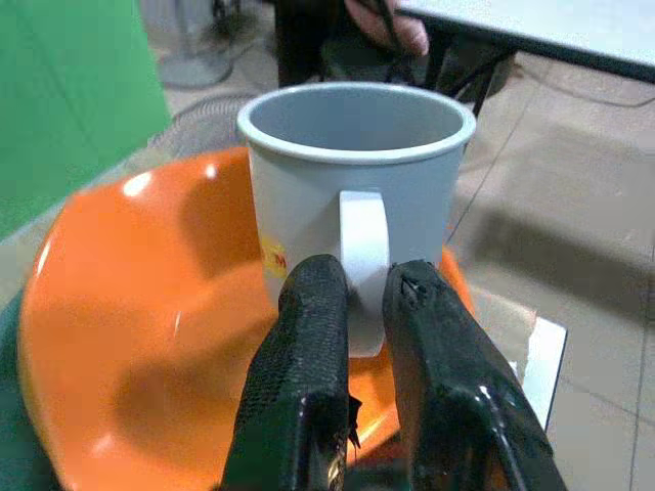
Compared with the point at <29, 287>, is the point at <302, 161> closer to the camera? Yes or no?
Yes.
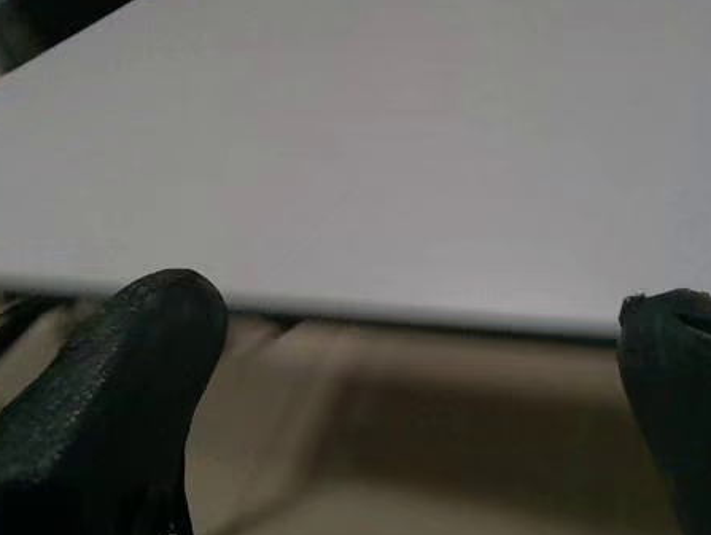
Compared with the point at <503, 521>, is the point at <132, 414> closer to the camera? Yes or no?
Yes.
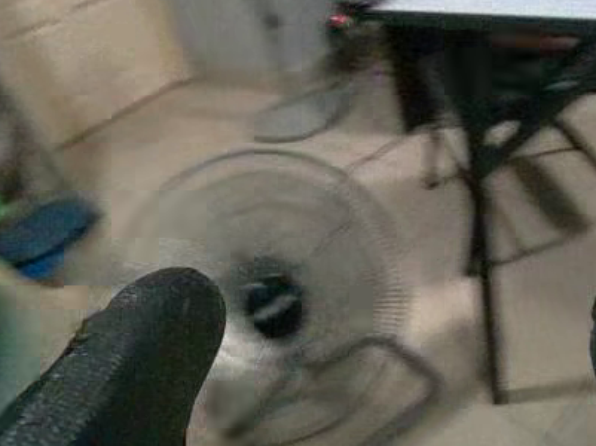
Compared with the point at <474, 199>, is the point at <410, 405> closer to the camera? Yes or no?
No.
